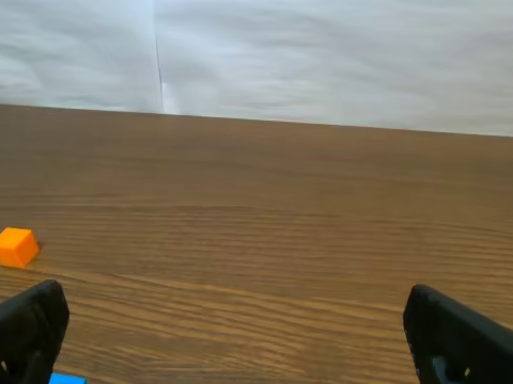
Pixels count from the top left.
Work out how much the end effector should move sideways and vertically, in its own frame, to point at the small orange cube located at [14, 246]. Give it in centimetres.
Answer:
Left 20.6 centimetres, then down 11.9 centimetres
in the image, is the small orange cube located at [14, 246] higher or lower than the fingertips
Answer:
Higher
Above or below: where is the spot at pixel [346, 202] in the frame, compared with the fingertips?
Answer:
Above
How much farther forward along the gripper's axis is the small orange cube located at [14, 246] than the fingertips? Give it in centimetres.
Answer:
18.2 centimetres
